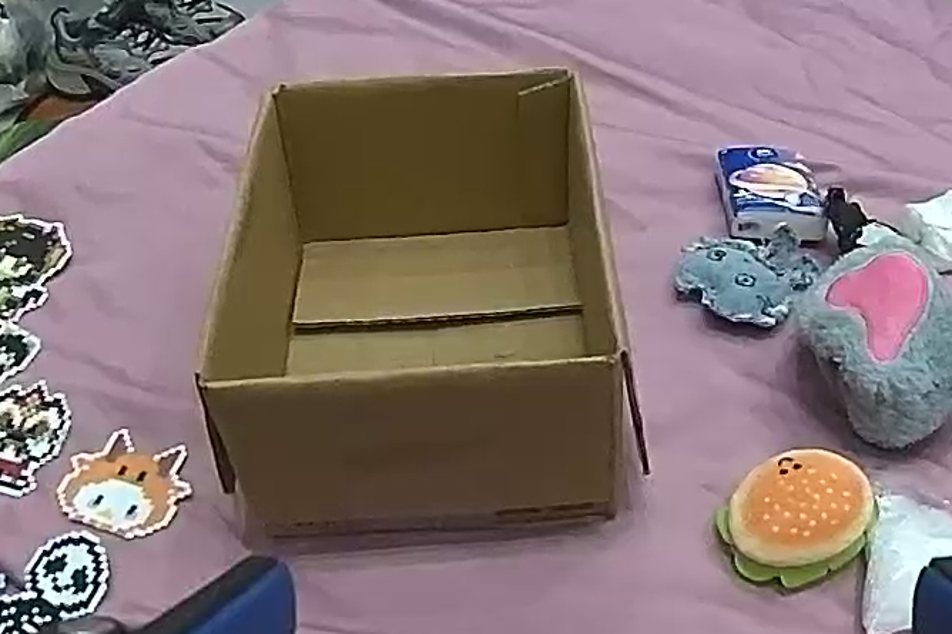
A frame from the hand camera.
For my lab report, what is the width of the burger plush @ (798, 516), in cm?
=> I'd put it at 6.3 cm.
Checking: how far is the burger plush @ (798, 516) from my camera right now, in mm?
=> Depth: 397 mm.
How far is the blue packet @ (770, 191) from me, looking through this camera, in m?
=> It's roughly 0.551 m from the lens.
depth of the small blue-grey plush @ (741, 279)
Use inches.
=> It's 20.0 in away.
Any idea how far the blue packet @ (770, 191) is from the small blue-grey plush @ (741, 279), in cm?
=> ~6.9 cm
